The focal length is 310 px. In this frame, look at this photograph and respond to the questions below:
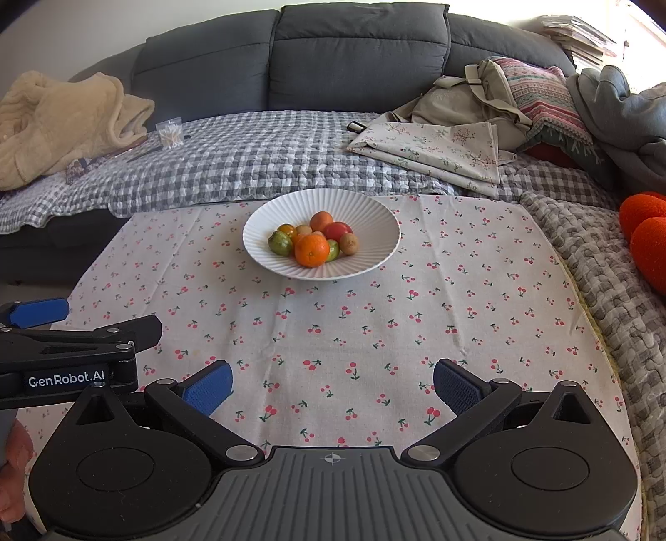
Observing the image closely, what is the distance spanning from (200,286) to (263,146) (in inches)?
14.04

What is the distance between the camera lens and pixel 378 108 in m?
0.85

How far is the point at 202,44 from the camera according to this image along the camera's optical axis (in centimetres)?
80.5

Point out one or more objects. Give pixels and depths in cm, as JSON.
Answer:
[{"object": "brown kiwi", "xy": [349, 243], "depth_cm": 40.0}, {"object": "white ribbed bowl", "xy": [258, 233], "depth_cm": 42.1}, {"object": "cherry-print cloth", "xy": [374, 324], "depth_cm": 34.7}, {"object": "green fruit", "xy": [279, 243], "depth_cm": 39.0}]

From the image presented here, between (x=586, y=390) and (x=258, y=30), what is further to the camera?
(x=258, y=30)

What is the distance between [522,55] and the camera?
699mm

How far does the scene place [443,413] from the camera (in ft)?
0.87

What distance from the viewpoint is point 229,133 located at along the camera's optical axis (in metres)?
0.72

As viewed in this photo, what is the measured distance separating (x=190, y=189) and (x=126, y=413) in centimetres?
59.3

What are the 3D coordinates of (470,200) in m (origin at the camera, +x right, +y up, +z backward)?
(0.244, 0.157, -0.502)

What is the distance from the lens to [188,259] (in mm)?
446

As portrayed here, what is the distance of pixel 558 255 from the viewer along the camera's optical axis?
1.341 feet

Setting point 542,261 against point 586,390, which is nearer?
point 586,390

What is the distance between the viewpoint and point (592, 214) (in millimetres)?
410

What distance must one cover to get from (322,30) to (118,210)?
84.6 centimetres

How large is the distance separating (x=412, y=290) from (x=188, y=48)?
1.20 m

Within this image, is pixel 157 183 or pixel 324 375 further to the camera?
pixel 157 183

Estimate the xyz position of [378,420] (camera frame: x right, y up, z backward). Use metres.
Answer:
(0.041, -0.122, -0.266)
